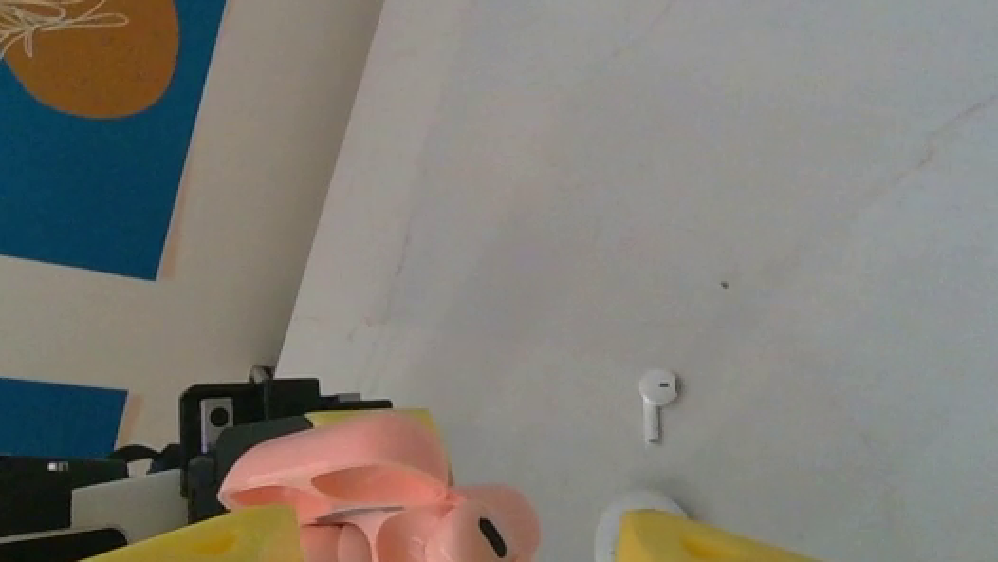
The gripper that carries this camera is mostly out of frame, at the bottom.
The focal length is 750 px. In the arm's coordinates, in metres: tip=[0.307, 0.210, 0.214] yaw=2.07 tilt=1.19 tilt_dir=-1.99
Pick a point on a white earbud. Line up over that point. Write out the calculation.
White earbud: pixel (657, 393)
Where the gripper would land: right of the image
Gap right in the image ≈ -0.137 m
Gap up in the image ≈ 0.067 m
Image right, in the arm's axes = (cos(yaw), sin(yaw)) = (cos(2.07), sin(2.07)) = (-0.479, 0.878)
Image up, in the arm's axes = (-sin(yaw), cos(yaw)) = (-0.878, -0.479)
Move = gap right × image right + gap up × image up = -0.137 × (-0.479, 0.878) + 0.067 × (-0.878, -0.479) = (0.007, -0.152) m
New position = tip + move = (0.307, 0.210) + (0.007, -0.152) = (0.314, 0.058) m
Length of the move = √(0.007² + (-0.152)²) = 0.152 m
Lined up already (within 0.02 m)? 0.152 ≥ 0.02, so no
